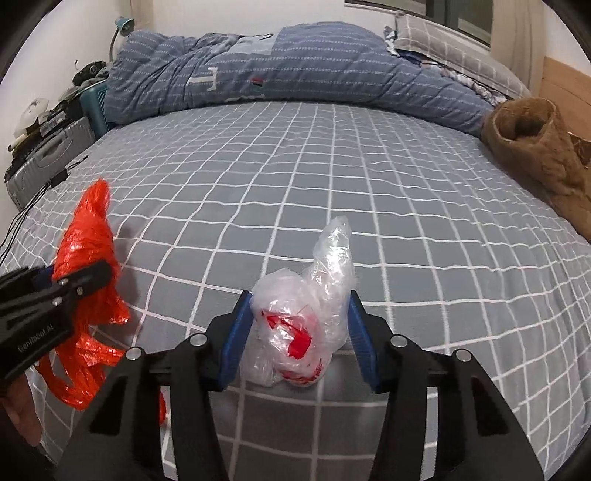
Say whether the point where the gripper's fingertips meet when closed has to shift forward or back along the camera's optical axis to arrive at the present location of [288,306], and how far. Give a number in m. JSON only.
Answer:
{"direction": "back", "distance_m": 0.027}

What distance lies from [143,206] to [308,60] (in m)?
0.593

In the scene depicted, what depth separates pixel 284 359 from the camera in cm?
9.8

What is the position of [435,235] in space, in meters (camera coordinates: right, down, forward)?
(0.143, -0.006, 0.212)

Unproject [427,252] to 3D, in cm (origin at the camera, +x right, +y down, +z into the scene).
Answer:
(12.3, 1.0, 19.6)

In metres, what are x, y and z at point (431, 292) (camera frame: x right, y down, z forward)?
(0.110, 0.043, 0.166)

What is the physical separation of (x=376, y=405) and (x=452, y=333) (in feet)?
0.272

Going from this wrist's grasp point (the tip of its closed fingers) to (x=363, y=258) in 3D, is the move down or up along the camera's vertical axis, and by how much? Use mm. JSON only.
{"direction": "up", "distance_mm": 22}

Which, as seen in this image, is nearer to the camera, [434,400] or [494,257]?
[434,400]

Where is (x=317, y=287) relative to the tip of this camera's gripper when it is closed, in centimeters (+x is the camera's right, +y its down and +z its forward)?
(0.8, -1.3, -1.4)

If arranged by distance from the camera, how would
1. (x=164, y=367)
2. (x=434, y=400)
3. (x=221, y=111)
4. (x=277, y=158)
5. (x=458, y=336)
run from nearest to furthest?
(x=164, y=367) → (x=434, y=400) → (x=458, y=336) → (x=277, y=158) → (x=221, y=111)

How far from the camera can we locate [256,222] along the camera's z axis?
0.738ft

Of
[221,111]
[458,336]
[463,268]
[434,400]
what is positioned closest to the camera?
[434,400]

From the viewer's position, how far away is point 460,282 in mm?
170

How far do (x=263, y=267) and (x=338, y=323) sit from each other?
93 millimetres

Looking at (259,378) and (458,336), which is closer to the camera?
(259,378)

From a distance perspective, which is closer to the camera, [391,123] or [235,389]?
[235,389]

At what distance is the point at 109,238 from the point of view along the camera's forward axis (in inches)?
5.27

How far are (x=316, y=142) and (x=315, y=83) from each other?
33.1cm

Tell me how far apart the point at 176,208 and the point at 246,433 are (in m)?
0.242

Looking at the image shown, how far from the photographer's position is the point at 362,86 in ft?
1.782

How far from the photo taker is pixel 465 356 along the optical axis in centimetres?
5.7

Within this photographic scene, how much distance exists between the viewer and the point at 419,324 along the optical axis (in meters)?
0.148

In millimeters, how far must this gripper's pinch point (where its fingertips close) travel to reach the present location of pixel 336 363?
49

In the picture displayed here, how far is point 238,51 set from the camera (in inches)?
20.62

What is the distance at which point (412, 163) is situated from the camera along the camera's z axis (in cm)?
34.5

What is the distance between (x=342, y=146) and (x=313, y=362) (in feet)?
1.203
